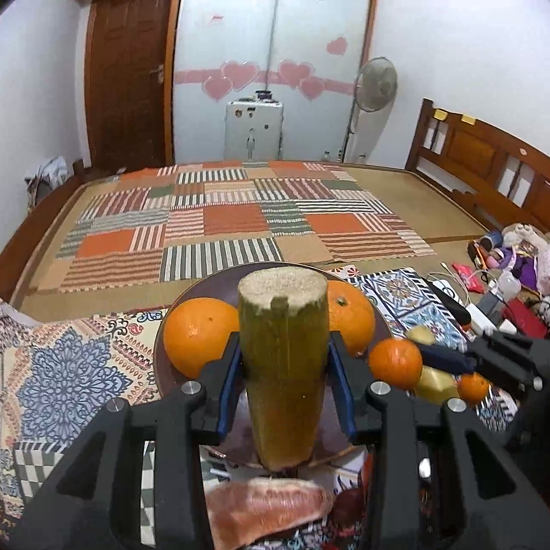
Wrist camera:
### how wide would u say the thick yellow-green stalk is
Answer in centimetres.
3.2 cm

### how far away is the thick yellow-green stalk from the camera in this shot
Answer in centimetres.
9.1 cm

